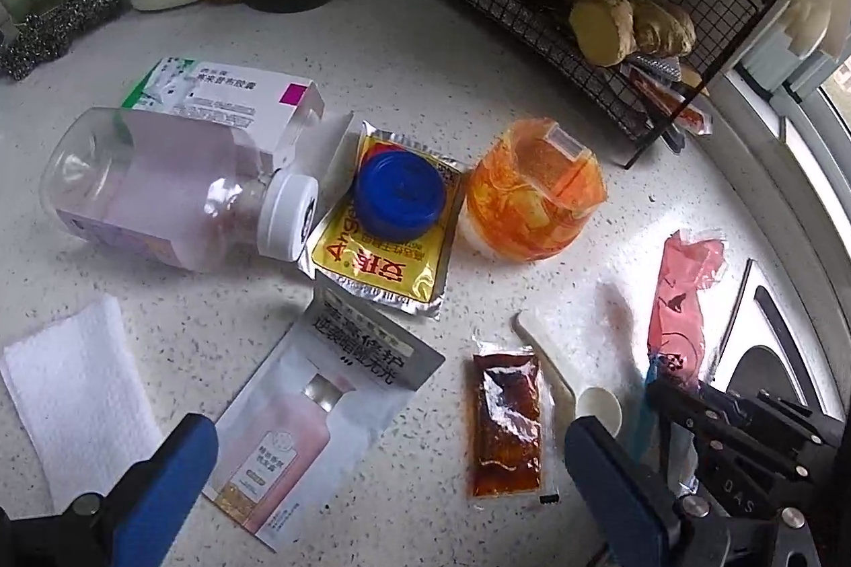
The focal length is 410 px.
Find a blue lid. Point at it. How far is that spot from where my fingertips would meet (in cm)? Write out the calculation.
Where the fingertips would meet: at (385, 404), depth ≈ 13.1 cm
Blue lid: at (399, 194), depth ≈ 18.3 cm
Ahead = object depth − fingertip depth = 18.3 − 13.1 = 5.2 cm
Right of the fingertips ≈ 0.6 cm
Down from the fingertips ≈ -8.1 cm
Total distance = √(ahead² + right² + down²) = √(5.2² + 0.6² + (-8.1)²) = 9.6 cm
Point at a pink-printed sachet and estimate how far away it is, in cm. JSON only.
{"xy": [308, 430], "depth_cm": 16.7}
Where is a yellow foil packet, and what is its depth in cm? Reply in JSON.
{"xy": [382, 255], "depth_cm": 19.4}
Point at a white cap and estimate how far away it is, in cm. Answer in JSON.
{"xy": [288, 217], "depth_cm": 15.4}
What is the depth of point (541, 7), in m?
0.236
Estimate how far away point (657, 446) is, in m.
0.190
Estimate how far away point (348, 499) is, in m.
0.161
